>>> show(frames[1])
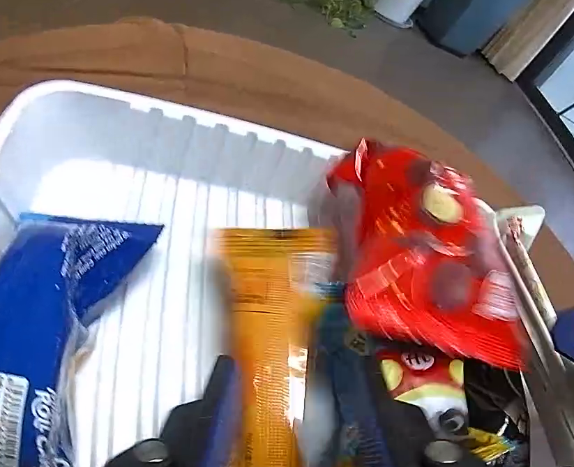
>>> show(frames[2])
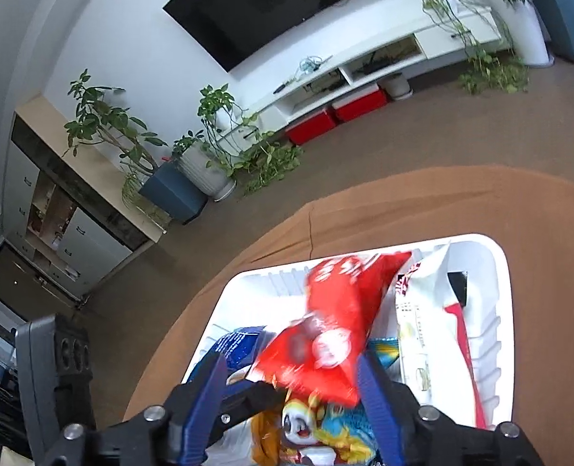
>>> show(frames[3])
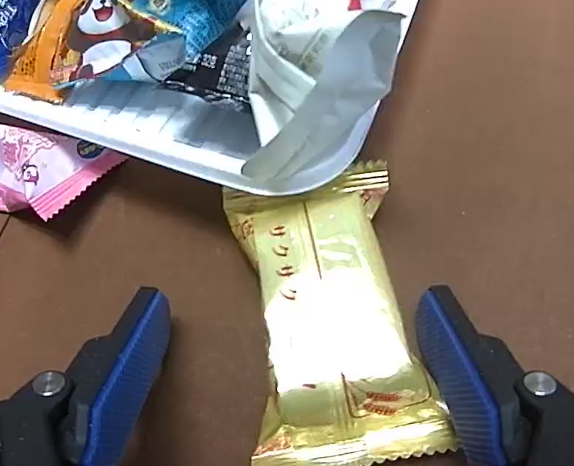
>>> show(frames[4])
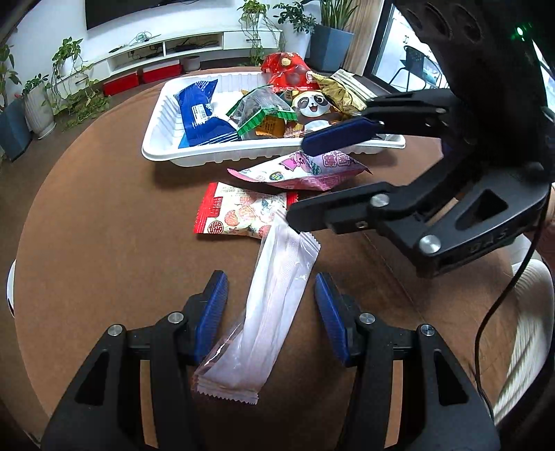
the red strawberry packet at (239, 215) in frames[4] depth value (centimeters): 15.0
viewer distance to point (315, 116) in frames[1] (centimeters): 32.7
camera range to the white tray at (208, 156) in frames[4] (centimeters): 16.5
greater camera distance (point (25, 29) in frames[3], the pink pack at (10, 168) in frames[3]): point (25, 29) in frames[3]
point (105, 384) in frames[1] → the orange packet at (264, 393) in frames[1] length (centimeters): 6.2
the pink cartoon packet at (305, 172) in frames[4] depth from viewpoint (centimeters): 15.6
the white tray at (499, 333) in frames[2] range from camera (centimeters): 12.0
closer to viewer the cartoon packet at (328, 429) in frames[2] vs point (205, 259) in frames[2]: cartoon packet at (328, 429) in frames[2]
